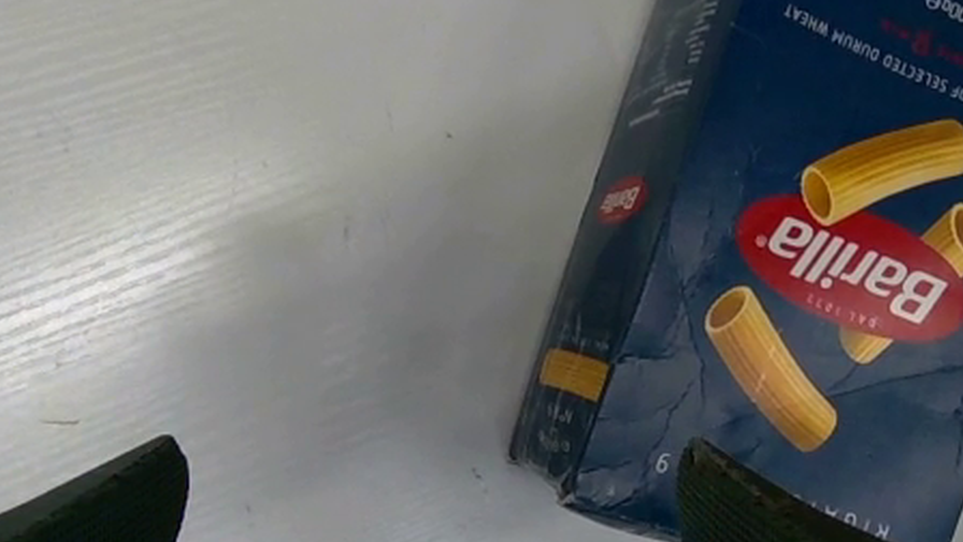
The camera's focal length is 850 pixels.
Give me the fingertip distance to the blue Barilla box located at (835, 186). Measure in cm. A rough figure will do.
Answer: 18 cm
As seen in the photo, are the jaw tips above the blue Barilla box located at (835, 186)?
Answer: no
